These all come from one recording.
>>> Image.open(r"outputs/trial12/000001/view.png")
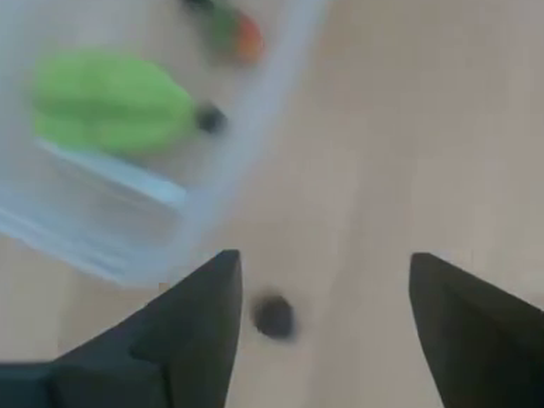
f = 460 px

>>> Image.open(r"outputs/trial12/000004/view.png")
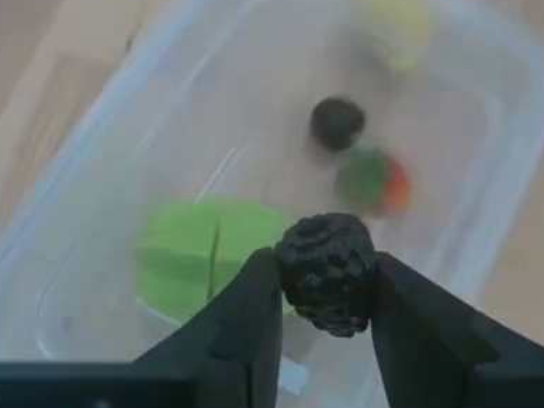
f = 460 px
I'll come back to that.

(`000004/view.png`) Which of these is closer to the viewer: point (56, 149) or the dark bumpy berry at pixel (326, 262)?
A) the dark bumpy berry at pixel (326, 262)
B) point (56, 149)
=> A
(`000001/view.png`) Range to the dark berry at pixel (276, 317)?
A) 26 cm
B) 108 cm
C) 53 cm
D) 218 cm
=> A
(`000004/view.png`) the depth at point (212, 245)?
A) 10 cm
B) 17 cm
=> B
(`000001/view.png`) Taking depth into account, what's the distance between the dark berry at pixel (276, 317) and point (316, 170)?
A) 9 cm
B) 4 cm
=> A
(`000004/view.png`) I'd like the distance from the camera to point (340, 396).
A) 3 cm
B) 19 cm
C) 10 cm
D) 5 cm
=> B
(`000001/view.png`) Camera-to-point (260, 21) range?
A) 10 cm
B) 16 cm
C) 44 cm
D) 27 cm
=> D
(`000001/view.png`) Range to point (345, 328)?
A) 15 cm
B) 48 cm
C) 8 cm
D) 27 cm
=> D
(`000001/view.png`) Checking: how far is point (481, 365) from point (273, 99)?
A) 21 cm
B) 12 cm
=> A
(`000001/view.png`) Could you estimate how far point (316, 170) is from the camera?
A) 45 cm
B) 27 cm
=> B
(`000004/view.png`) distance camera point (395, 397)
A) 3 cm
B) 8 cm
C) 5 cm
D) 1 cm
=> B
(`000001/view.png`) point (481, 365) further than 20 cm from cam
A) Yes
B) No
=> B
